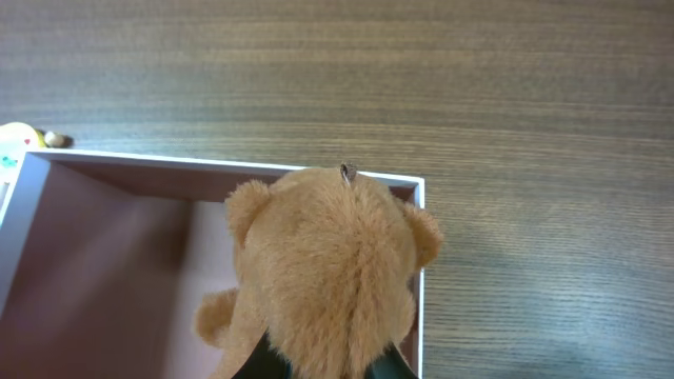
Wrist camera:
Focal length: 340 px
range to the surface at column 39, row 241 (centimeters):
17.6
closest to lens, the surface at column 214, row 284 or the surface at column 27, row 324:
surface at column 27, row 324
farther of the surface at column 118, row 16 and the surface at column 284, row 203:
surface at column 118, row 16
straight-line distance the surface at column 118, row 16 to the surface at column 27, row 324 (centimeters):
25.2
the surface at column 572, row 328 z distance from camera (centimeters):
21.4
